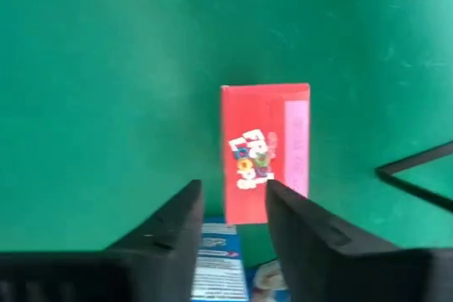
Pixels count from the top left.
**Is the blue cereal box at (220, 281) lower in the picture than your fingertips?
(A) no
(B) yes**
B

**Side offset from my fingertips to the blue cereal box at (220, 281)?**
0.007 metres left.

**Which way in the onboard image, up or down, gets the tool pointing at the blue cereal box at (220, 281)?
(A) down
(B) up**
A

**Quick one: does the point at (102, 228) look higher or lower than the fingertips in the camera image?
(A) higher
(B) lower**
B

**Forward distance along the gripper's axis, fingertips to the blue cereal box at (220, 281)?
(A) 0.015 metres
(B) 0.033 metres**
B

